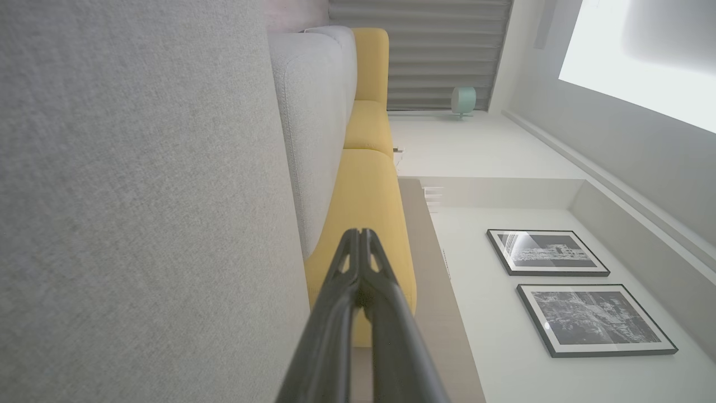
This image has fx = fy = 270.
Could you figure out which of the point at (595, 95) and the point at (314, 140) is farther away? Tell me briefly.
My answer is the point at (595, 95).
how far away is the point at (240, 260) from the camera in this shot
Tell me briefly.
0.26 metres or so.
Need the closer of the point at (367, 40) and the point at (525, 14) to the camera. Tell me briefly.
The point at (367, 40), by the look of it.
Going by depth from the camera, is the point at (287, 211) the nearer one relative to the point at (489, 221)?
Yes
Estimate the true distance between the point at (525, 14) and the point at (240, 260). Tell me briefly.
Around 4.06 metres.
How far would I have to move to get from the point at (595, 95) to the point at (314, 140) in a straight line? Tell me briefly.
Looks like 2.71 metres.
